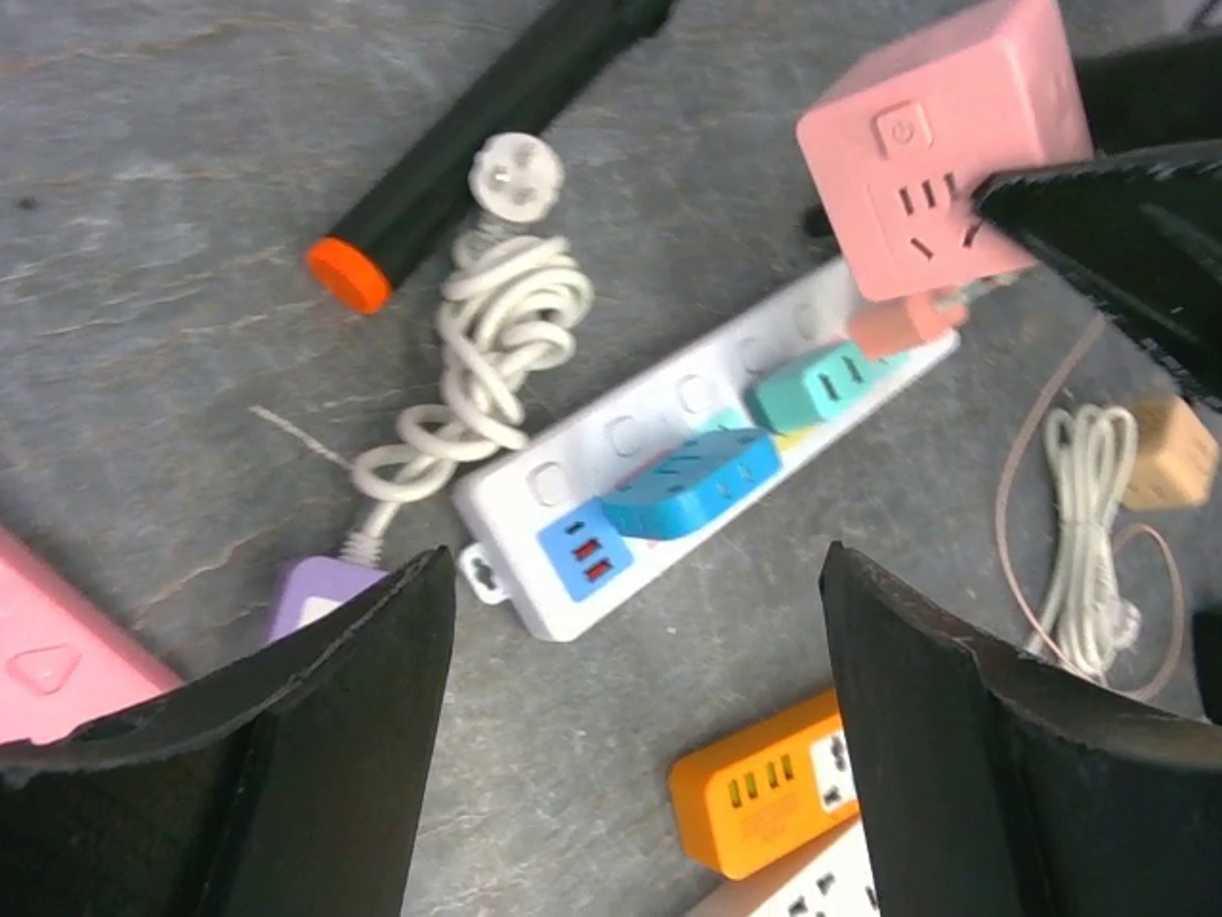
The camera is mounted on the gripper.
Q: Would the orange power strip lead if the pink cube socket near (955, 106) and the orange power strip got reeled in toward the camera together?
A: no
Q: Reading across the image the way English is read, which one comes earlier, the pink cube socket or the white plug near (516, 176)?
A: the white plug
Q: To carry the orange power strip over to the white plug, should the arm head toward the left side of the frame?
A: yes
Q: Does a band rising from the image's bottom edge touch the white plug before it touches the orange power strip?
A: no
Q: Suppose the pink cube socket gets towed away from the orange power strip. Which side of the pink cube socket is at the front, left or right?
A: right
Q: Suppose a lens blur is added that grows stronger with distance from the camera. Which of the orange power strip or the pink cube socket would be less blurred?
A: the pink cube socket
